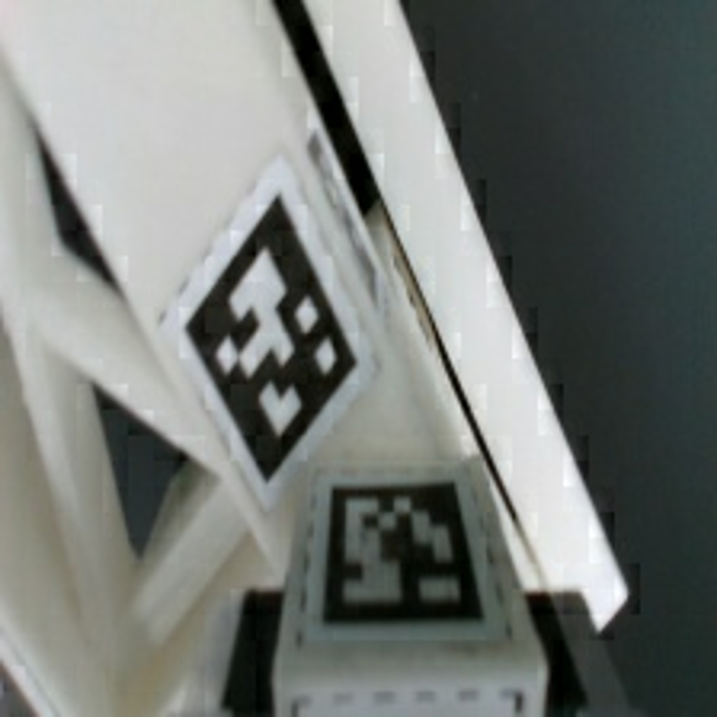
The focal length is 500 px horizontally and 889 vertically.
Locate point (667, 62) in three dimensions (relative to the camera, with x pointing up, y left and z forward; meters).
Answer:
(0.055, -0.102, 0.170)

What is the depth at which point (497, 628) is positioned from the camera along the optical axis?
2.41 inches

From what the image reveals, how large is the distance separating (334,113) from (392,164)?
1.22 inches

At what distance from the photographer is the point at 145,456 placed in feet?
0.633

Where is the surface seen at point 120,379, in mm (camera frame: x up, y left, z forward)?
(-3, 43, 91)

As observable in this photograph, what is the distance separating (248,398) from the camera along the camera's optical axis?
3.28 inches

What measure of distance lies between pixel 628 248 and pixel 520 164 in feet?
0.145

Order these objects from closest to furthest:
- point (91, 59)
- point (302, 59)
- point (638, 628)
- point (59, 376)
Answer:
point (91, 59) → point (59, 376) → point (302, 59) → point (638, 628)

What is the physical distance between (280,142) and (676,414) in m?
0.180

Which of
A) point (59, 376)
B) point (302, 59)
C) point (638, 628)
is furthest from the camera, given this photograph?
point (638, 628)

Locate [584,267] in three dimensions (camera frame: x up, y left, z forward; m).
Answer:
(0.017, -0.079, 0.182)

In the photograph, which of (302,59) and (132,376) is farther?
(302,59)

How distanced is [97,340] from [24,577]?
30 millimetres

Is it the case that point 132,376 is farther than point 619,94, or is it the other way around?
point 619,94

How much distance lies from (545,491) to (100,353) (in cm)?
13.2

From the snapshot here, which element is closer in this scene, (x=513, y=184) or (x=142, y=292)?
(x=142, y=292)

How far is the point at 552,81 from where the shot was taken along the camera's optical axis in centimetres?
17.0

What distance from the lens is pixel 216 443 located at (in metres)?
0.084

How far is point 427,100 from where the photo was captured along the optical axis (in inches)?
5.60

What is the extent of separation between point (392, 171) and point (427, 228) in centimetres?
1.4

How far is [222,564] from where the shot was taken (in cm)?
9.7

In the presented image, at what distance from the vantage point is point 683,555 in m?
0.205

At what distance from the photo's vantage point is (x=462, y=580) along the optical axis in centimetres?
6.6
